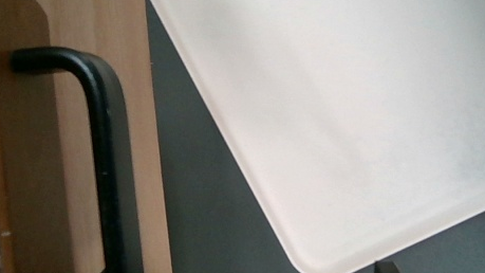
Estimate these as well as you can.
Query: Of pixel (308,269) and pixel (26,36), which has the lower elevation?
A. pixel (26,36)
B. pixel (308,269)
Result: B. pixel (308,269)
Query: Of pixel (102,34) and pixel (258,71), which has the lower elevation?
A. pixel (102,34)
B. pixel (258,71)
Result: B. pixel (258,71)
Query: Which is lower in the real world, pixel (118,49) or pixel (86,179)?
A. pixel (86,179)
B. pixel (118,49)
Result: B. pixel (118,49)
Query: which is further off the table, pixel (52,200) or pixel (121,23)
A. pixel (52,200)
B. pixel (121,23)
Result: A. pixel (52,200)
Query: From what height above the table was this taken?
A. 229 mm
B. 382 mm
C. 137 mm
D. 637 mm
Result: B. 382 mm
